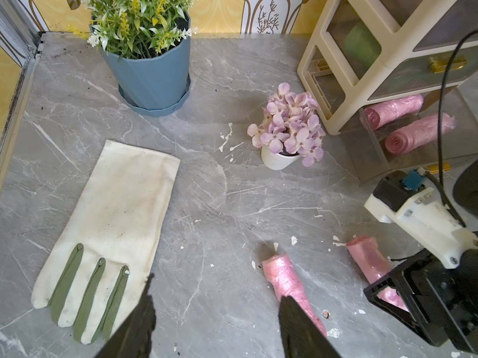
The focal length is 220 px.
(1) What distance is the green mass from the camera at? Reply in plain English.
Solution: Maybe 11.9 in.
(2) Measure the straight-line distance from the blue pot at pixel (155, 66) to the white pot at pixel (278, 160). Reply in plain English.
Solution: About 8.3 in apart.
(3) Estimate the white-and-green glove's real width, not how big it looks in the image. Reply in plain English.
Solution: 5.3 in or so.
